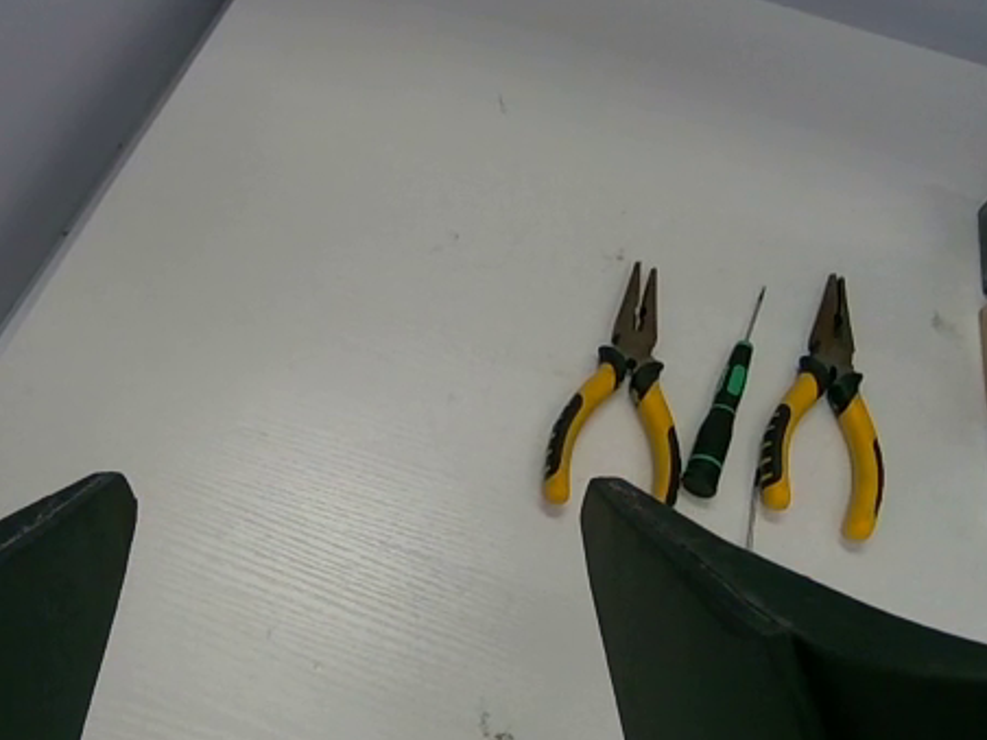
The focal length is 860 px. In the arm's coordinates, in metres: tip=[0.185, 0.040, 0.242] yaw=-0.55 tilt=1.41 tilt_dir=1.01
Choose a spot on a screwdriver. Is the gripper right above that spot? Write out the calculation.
Screwdriver: at (719, 422)
Spot straight below the gripper: (322, 721)
Gap right in the image ≈ 0.193 m
Gap up in the image ≈ 0.144 m
Image right, in the arm's axes = (cos(yaw), sin(yaw)) = (cos(-0.55), sin(-0.55)) = (0.853, -0.523)
Image up, in the arm's axes = (-sin(yaw), cos(yaw)) = (0.523, 0.853)
Move = gap right * image right + gap up * image up = 0.193 * (0.853, -0.523) + 0.144 * (0.523, 0.853) = (0.240, 0.022) m
Goal = tip + move = (0.185, 0.040) + (0.240, 0.022) = (0.425, 0.062) m
Distance to move = sqrt(0.240^2 + 0.022^2) = 0.241 m
Lined up (within 0.02 m)? 0.241 >= 0.02, so no
